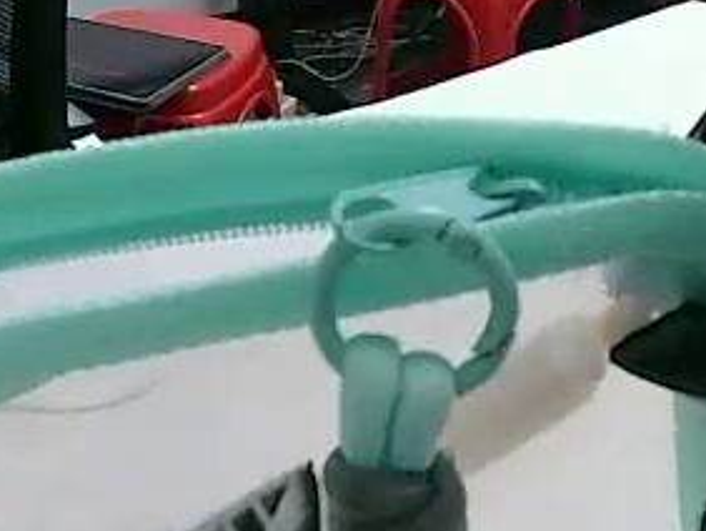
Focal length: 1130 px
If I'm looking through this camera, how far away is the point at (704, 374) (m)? 0.138 m.
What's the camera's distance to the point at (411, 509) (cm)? 12.0 cm.
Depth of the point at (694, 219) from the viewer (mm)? 137 mm.
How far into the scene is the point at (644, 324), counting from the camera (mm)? 152 mm.
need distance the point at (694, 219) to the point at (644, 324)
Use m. 0.021 m.
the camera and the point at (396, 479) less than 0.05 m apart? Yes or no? No.
